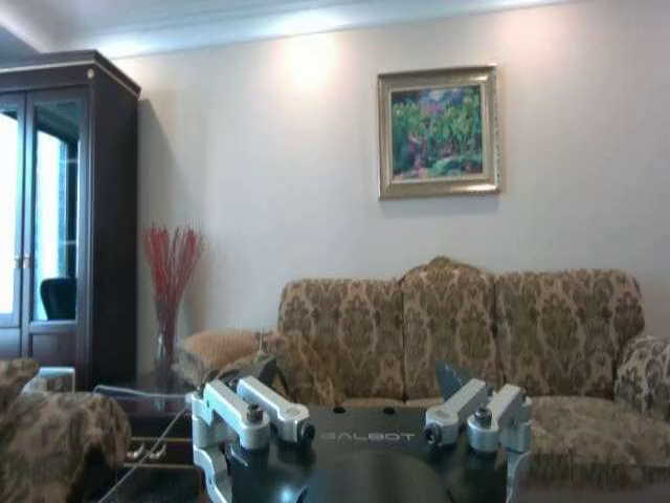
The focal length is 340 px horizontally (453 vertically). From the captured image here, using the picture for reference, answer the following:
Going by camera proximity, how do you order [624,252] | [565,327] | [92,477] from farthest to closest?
[624,252] > [565,327] > [92,477]

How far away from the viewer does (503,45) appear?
2.306 meters

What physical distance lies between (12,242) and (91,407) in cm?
181.0

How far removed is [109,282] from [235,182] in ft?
3.151

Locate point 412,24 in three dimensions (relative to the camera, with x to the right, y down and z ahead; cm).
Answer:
(50.1, -121.9, 238.5)

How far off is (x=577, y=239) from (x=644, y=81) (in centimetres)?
86.9

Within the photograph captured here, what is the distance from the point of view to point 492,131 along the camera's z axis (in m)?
2.268

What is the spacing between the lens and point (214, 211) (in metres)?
2.482

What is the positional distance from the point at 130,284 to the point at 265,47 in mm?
1621

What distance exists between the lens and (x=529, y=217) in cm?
222.5

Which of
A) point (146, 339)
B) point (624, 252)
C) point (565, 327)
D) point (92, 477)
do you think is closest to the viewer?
point (92, 477)

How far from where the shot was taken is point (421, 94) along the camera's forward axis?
7.658 ft

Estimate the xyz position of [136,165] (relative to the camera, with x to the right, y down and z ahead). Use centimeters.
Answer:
(-153.9, -50.9, 252.8)

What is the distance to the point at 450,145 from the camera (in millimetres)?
2309

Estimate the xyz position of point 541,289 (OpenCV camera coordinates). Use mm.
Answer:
(1118, 143, 1897)

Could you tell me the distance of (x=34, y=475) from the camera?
913mm

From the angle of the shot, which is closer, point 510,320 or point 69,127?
point 510,320

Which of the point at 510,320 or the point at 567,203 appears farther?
the point at 567,203

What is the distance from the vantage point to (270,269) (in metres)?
2.393

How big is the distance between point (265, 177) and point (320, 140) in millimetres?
446

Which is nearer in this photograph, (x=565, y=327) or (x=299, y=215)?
(x=565, y=327)

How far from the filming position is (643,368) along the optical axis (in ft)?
5.321

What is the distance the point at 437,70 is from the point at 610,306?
1.489m
